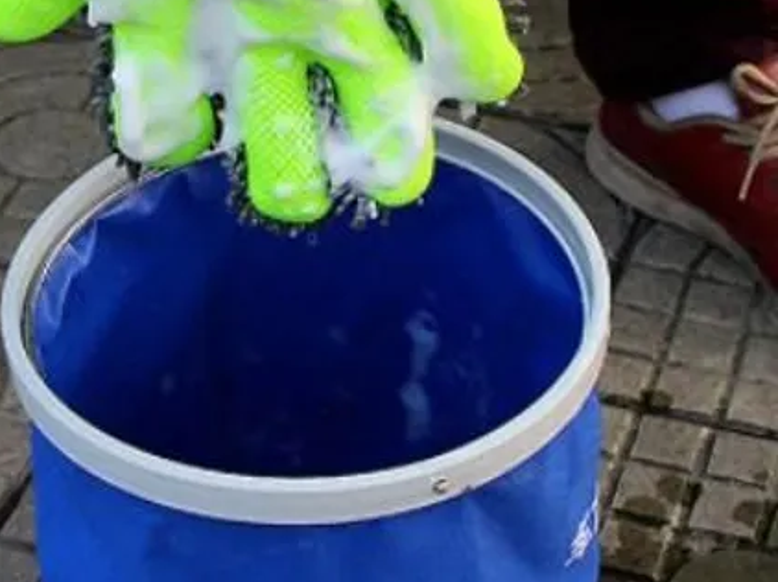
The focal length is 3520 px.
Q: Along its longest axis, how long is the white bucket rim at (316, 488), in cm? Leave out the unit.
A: 23.4
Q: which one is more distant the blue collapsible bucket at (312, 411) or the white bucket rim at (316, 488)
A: blue collapsible bucket
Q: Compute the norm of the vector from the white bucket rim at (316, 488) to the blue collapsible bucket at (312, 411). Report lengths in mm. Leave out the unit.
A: 280
